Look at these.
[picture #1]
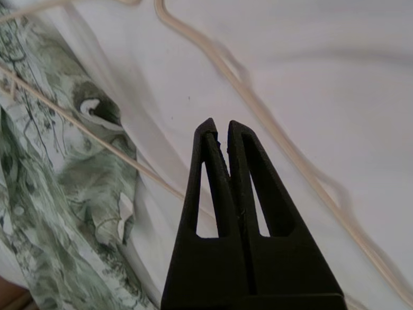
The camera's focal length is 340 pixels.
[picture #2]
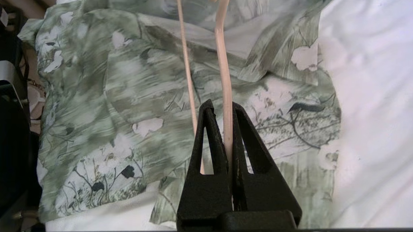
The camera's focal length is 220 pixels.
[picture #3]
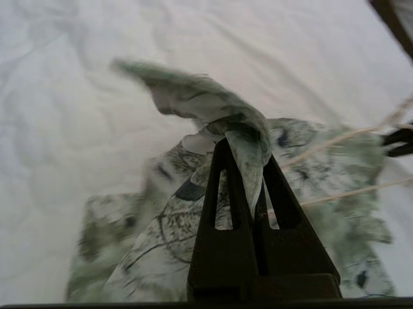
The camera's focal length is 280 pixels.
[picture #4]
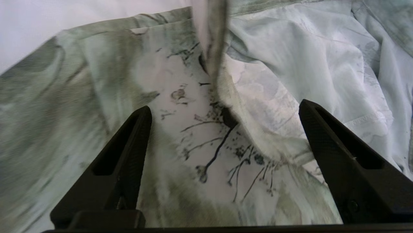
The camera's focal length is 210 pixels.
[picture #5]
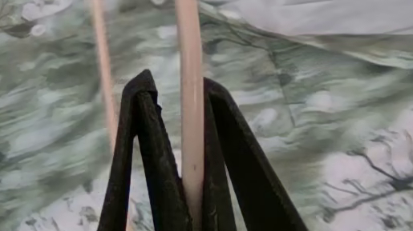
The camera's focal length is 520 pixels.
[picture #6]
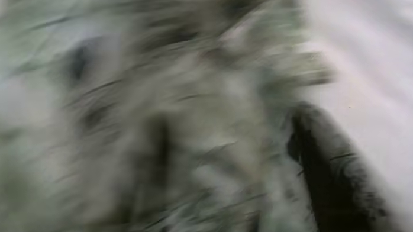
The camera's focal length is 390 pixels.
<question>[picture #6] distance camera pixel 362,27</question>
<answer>38.6 centimetres.</answer>
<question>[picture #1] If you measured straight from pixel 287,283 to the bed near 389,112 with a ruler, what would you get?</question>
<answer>9.2 centimetres.</answer>
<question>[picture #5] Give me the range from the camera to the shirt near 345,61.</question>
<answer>34.2 centimetres.</answer>
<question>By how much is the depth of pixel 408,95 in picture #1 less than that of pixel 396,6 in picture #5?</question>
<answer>22.0 centimetres.</answer>
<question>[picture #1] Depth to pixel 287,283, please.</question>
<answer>7.3 centimetres.</answer>
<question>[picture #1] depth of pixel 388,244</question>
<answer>15.7 centimetres.</answer>
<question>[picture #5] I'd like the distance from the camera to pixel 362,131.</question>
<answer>31.2 centimetres.</answer>
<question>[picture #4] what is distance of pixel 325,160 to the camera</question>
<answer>10.7 centimetres.</answer>
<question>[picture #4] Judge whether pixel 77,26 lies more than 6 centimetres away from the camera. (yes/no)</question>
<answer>Yes.</answer>
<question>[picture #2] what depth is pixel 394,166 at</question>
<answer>19.5 centimetres.</answer>
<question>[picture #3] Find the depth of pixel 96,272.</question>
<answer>34.1 centimetres.</answer>
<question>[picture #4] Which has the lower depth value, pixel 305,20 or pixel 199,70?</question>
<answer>Pixel 199,70.</answer>
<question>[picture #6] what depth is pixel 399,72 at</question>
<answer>37.1 centimetres.</answer>
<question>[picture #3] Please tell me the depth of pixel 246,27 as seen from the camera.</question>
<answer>50.3 centimetres.</answer>
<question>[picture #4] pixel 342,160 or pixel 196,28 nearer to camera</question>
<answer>Pixel 342,160.</answer>
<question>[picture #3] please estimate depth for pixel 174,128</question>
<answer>42.3 centimetres.</answer>
